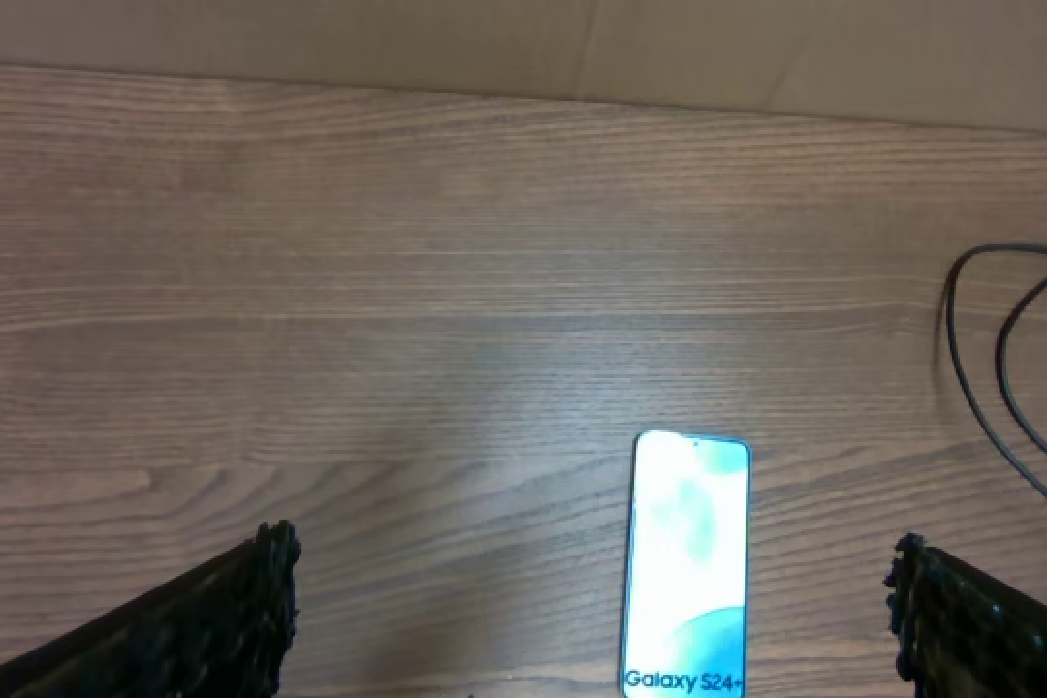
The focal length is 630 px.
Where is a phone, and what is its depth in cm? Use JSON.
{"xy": [683, 648], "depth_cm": 37.5}
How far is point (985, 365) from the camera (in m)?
0.467
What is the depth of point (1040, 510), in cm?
44.7
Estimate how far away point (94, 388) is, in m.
0.359
